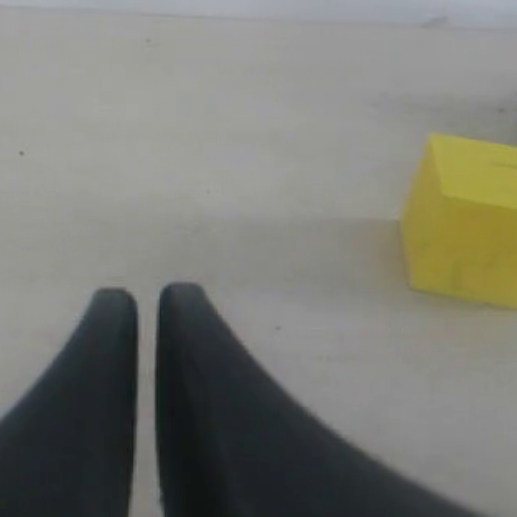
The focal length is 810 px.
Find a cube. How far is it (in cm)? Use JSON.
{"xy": [484, 221], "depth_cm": 38.9}
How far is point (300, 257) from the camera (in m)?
0.43
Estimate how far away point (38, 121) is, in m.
0.52
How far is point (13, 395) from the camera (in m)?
0.33
